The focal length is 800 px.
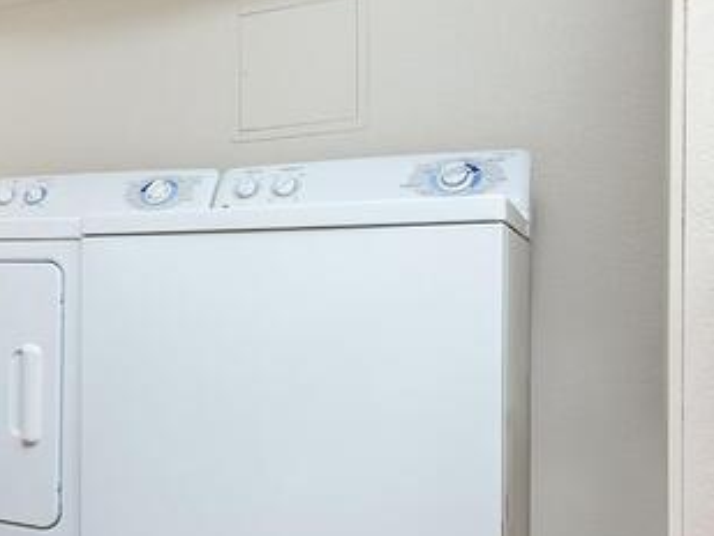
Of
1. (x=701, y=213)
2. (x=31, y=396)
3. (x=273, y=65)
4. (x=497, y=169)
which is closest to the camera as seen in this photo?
(x=701, y=213)

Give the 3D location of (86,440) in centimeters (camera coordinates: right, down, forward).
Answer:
(-48, 31, 136)

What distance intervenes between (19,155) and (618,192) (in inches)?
63.1

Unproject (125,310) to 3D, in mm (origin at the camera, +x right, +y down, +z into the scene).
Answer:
(-401, 74, 1338)

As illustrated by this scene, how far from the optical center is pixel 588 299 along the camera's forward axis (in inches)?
72.2

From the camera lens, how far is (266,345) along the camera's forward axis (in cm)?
126

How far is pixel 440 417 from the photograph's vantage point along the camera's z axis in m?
1.19

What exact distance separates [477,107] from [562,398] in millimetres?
679

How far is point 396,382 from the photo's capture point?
1205mm

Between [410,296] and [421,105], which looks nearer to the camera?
[410,296]

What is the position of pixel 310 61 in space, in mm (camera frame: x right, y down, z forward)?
(-120, -514, 1988)

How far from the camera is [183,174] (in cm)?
189

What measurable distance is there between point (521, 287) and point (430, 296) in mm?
383

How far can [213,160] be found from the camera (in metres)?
2.05

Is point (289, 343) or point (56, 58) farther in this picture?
point (56, 58)

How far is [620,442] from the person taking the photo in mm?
1810

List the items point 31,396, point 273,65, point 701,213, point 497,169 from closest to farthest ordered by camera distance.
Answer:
point 701,213
point 31,396
point 497,169
point 273,65

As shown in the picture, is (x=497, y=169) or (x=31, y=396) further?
(x=497, y=169)

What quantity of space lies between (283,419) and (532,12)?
112cm

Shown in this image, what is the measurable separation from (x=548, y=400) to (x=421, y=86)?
2.54 feet

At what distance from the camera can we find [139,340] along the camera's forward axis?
133 cm

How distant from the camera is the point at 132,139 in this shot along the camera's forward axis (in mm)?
2123

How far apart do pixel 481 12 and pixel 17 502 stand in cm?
145
